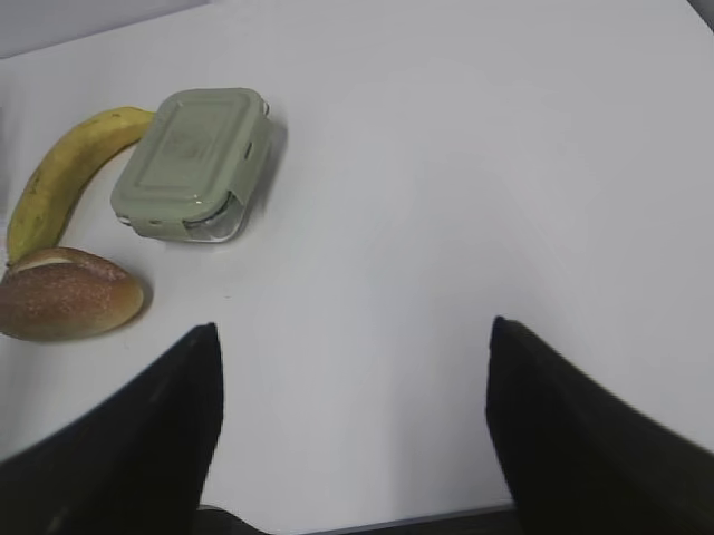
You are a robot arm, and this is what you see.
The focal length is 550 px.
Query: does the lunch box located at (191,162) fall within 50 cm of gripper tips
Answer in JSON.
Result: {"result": true}
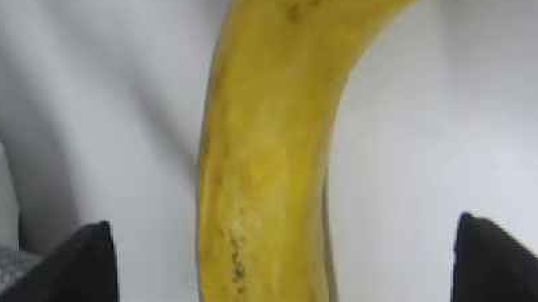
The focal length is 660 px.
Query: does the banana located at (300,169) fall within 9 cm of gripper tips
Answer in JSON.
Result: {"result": true}
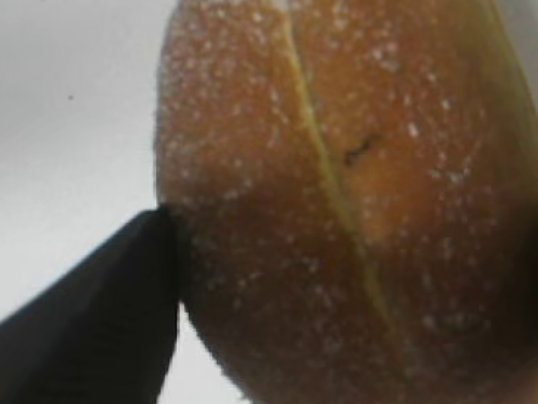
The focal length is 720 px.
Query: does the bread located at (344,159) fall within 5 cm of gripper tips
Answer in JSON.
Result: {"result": true}
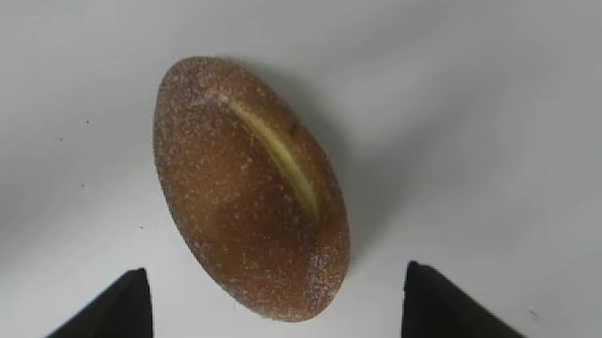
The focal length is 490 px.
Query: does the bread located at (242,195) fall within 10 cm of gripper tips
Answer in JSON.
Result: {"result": true}
